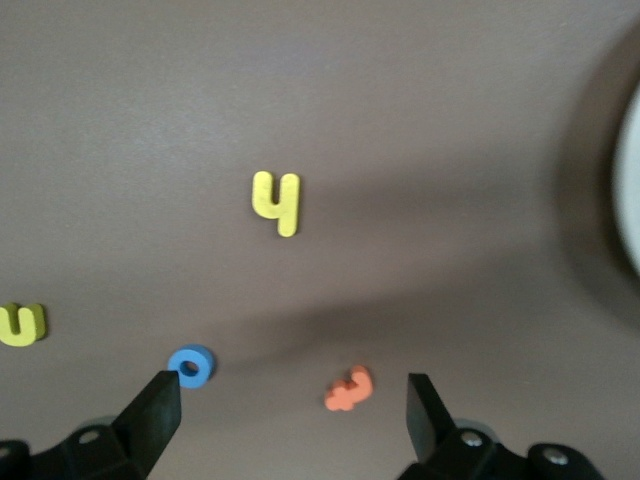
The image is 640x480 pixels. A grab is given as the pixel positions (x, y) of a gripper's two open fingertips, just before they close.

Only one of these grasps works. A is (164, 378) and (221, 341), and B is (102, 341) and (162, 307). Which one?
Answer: A

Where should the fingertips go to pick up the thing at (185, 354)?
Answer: [[160, 341], [227, 381]]

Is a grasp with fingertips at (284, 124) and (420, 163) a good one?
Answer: No

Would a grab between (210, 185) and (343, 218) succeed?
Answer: Yes

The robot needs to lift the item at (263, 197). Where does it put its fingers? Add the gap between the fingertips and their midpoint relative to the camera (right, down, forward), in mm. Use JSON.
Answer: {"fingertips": [[236, 202], [318, 205]], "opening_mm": 44, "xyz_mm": [-24, -20, 209]}

